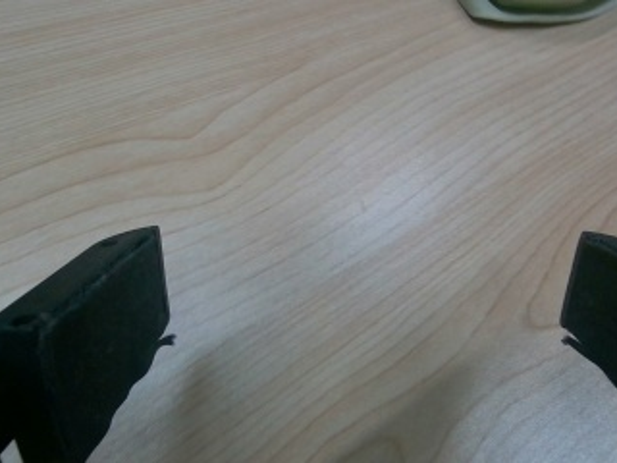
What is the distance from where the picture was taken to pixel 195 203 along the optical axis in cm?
13.7

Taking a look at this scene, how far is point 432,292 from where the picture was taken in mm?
125

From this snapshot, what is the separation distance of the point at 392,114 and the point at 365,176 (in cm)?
3.5

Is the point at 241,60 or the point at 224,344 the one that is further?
the point at 241,60

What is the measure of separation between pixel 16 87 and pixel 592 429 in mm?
220

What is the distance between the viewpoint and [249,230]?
13.3 centimetres

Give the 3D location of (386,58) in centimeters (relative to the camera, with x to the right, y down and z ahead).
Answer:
(3.5, -7.6, 18.3)

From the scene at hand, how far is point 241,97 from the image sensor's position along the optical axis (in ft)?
0.54

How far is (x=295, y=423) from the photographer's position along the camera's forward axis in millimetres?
104

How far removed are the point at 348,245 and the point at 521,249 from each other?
0.189 feet

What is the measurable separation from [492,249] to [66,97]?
162 mm

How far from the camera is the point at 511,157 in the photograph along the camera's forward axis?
0.16 meters

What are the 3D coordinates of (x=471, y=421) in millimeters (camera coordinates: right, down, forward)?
(42, 49, 106)

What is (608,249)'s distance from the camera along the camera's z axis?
7.4 centimetres

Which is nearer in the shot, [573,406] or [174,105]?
[573,406]

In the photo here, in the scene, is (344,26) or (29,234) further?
(344,26)

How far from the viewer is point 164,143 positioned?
15.0cm
